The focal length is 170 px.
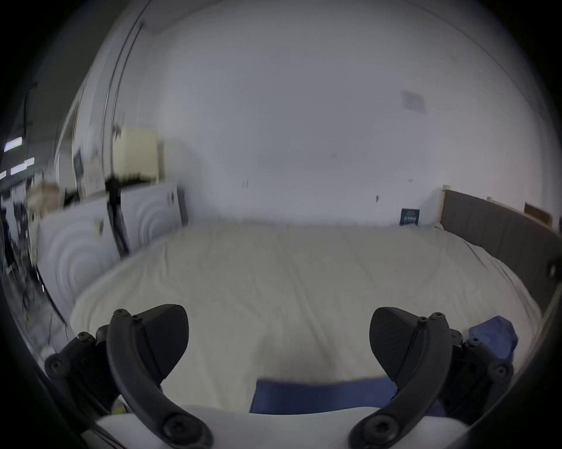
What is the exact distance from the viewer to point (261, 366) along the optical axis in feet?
0.84

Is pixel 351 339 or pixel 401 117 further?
pixel 401 117

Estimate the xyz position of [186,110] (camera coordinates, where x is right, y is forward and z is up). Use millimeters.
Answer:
(-854, 1104, 1037)

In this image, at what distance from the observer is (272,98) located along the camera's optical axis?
3.215 ft

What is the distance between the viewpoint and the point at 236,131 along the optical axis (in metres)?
1.11

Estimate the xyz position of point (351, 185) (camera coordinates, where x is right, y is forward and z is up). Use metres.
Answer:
(0.492, 1.084, 0.281)

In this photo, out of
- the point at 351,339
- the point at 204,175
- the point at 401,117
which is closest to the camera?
the point at 351,339

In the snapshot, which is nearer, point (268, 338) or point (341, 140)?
point (268, 338)

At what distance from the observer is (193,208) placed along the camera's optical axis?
1.39 meters

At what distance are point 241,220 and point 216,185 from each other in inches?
15.71

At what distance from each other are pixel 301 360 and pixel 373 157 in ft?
3.95

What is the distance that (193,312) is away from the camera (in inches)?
15.17

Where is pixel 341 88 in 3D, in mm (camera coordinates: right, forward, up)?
(423, 863, 964)

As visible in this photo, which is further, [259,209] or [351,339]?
[259,209]

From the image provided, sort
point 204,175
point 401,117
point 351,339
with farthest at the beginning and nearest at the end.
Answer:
point 204,175 → point 401,117 → point 351,339

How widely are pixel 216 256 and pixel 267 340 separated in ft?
1.50

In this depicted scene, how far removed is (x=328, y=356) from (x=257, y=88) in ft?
4.93

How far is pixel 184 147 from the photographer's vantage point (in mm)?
1224

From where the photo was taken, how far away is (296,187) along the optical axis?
1163 mm

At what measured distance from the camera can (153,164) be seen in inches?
44.57

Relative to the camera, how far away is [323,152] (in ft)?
3.45

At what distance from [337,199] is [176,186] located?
1.29 meters

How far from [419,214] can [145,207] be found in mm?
2028
